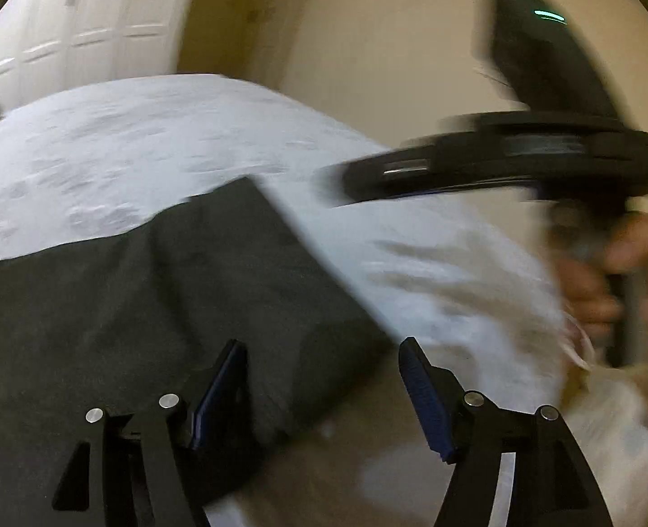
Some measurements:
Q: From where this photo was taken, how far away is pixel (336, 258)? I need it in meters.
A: About 0.230 metres.
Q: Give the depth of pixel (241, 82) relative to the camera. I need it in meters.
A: About 1.039 metres.
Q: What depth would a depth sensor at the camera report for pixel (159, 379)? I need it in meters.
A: About 0.100 metres.
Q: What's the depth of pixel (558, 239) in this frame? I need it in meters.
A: About 0.102 metres.
